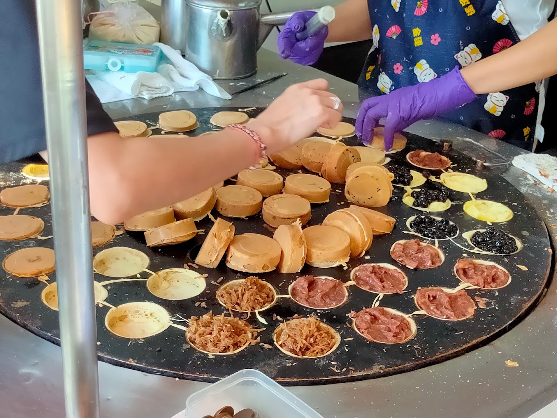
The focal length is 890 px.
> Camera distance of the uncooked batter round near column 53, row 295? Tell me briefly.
About 1136 mm from the camera.
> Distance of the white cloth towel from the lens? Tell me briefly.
1680 mm, roughly.
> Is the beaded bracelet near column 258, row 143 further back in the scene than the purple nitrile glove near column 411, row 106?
no
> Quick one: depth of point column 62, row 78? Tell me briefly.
Approximately 703 mm.
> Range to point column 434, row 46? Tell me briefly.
1622 mm from the camera.
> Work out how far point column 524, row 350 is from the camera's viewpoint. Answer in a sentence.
The camera is 1102 mm from point column 524, row 350.
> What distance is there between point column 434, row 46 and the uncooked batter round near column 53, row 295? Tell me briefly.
Straight line: 849 mm.
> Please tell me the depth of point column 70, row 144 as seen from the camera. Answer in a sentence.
That's 715 mm.
